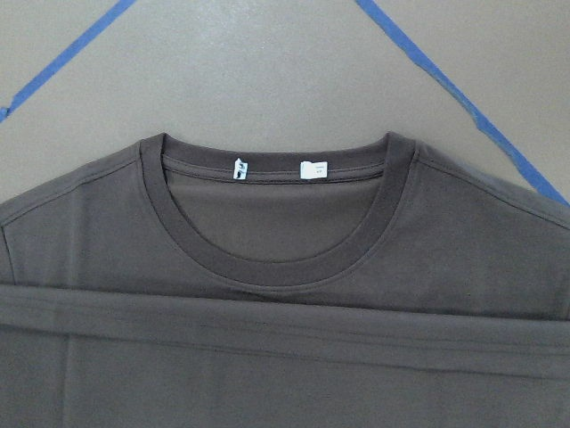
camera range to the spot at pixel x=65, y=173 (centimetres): 32.1
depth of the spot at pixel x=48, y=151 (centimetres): 32.4
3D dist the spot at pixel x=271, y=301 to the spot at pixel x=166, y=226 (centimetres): 9.5
